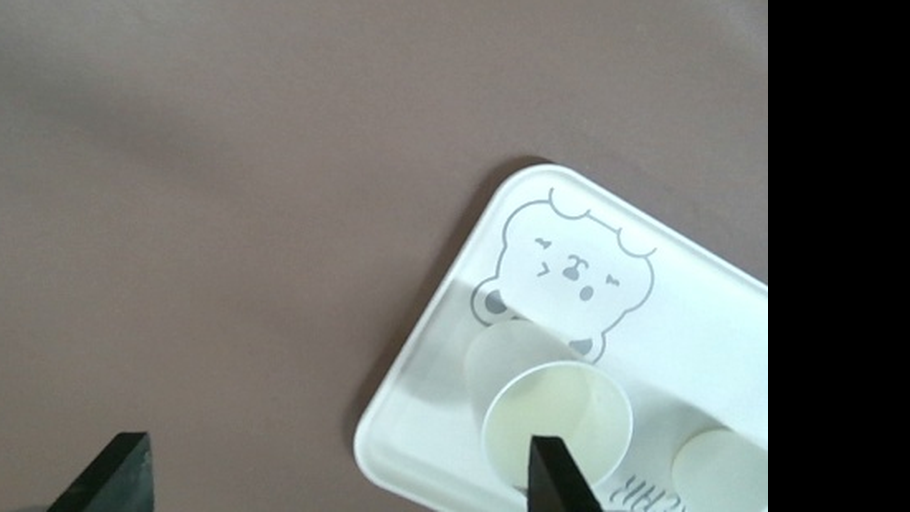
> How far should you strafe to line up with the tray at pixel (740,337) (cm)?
23.9 cm right.
